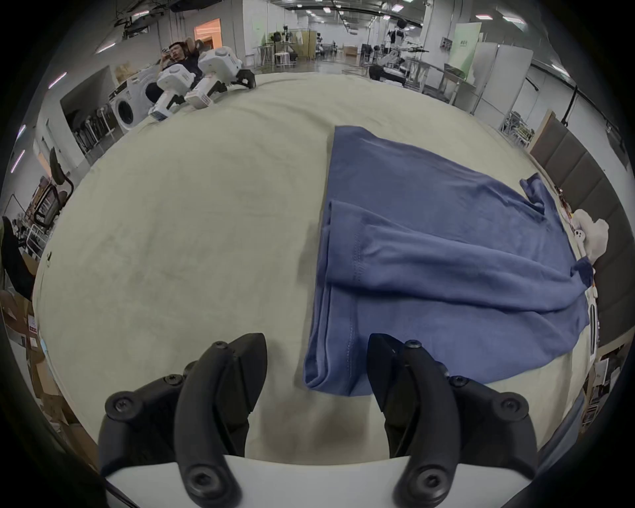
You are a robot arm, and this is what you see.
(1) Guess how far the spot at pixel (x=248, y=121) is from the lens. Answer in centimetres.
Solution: 22.9 centimetres or so.
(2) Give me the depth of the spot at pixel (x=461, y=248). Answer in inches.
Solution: 5.4 inches, roughly.
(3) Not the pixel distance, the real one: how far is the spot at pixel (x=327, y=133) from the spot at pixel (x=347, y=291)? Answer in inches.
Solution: About 7.7 inches apart.
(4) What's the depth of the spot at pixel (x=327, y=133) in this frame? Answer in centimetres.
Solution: Maybe 20.5 centimetres.
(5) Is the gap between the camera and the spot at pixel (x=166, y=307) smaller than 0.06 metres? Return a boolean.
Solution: False
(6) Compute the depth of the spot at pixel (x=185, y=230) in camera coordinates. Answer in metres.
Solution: Somewhere near 0.130 metres.
